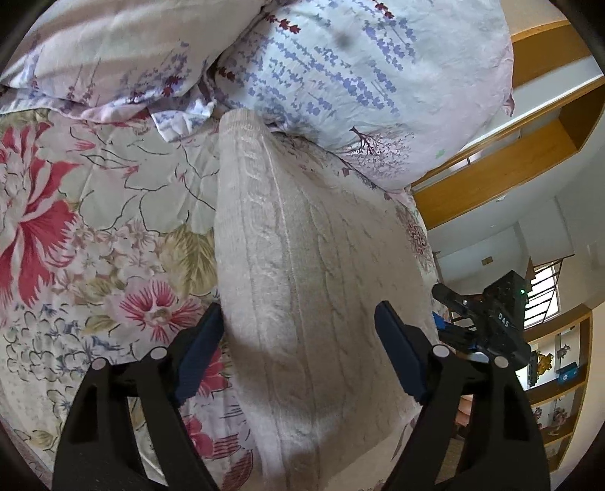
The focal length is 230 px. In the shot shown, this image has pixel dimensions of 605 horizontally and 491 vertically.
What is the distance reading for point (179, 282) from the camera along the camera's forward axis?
4.18 inches

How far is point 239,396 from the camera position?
88 millimetres

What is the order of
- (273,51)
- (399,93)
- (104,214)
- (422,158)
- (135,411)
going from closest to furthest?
(135,411) < (104,214) < (273,51) < (399,93) < (422,158)

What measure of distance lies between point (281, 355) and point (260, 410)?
0.094 feet

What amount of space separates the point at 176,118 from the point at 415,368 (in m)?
0.199

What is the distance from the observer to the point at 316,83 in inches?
6.69

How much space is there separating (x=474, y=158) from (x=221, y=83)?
5.466 ft

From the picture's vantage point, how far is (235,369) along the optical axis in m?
0.092

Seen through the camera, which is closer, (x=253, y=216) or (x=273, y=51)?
(x=253, y=216)

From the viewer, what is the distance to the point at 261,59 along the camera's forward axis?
0.466ft

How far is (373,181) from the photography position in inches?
13.91

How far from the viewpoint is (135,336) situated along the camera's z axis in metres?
0.080

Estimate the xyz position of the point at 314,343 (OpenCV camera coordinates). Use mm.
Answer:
(6, 42, 95)

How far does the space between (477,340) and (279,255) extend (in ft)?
0.821

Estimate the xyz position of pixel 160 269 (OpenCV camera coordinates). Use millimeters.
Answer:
(-70, 11, 100)

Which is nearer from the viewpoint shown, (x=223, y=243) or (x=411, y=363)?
(x=411, y=363)

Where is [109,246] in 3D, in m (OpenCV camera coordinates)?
(-0.092, 0.000, 0.084)

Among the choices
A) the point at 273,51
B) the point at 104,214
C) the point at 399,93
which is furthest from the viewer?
the point at 399,93

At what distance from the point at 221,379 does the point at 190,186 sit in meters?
0.112

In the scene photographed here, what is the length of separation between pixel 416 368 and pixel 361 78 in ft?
0.746

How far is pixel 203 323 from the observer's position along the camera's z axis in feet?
0.295

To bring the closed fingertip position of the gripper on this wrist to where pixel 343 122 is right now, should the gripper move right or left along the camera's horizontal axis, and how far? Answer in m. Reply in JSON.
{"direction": "right", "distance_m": 0.045}

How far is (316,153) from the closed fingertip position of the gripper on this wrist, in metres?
0.208

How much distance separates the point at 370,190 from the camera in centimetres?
35.1

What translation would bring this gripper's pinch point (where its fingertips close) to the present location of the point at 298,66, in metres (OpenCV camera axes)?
(-0.002, -0.186, 0.021)

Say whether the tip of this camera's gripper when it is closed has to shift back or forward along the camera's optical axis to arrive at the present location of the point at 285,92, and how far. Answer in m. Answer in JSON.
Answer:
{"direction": "forward", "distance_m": 0.039}

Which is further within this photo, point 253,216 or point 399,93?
point 399,93
